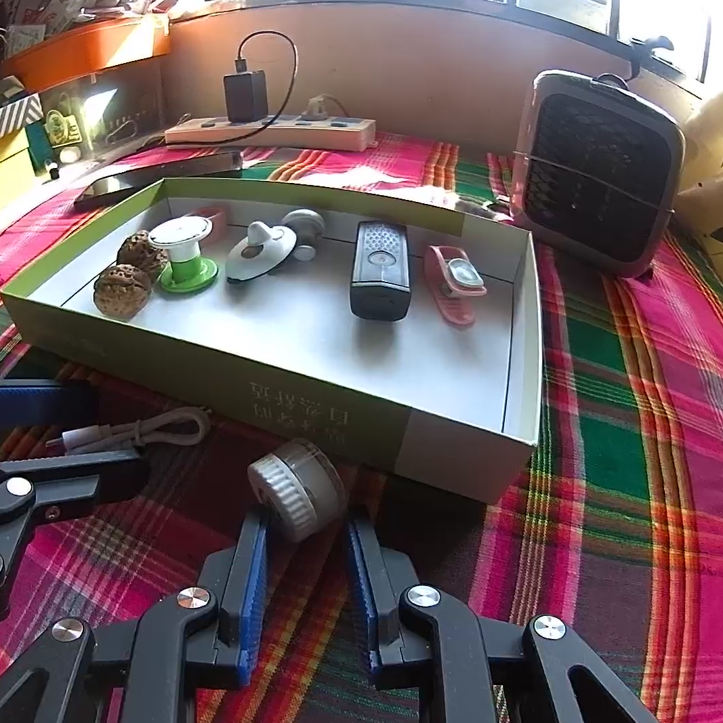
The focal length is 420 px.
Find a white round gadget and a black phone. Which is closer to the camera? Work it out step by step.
White round gadget: pixel (296, 479), depth ≈ 11.3 cm
Black phone: pixel (224, 164), depth ≈ 32.5 cm
Compare the depths: 11.3 < 32.5
Answer: white round gadget
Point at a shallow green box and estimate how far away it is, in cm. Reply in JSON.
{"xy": [435, 433], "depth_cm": 11.3}
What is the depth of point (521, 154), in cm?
21.3
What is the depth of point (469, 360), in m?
0.169
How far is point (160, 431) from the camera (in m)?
0.151
